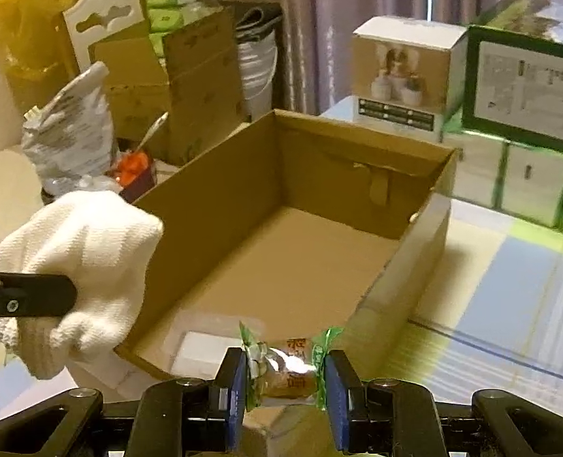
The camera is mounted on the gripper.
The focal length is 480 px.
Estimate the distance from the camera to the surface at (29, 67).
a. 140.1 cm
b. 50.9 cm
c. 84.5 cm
a.
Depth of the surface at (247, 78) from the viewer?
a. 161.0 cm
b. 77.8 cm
a.
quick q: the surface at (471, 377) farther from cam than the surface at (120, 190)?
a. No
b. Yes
a.
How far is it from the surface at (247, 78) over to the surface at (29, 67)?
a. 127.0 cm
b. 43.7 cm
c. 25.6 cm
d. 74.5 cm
d.
